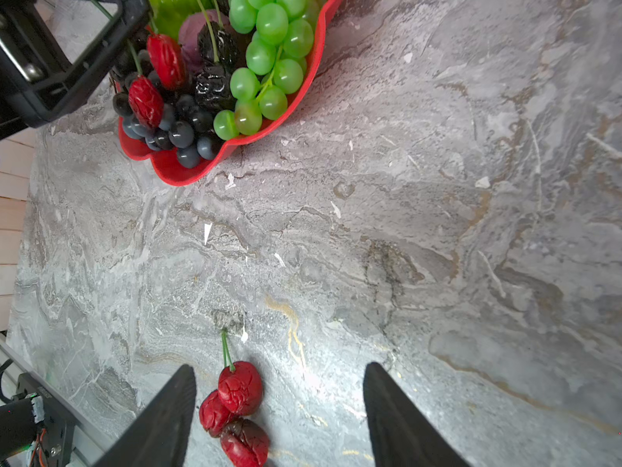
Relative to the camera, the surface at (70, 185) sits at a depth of 37.5cm.
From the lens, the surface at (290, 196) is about 19.8cm away.
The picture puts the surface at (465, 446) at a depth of 14.3cm.
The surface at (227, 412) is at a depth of 18.3cm.
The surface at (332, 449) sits 16.8cm from the camera.
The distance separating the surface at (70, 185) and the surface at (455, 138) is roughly 52.0cm.
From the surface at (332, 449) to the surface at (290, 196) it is 15.8cm.
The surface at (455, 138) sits 15.7cm from the camera.
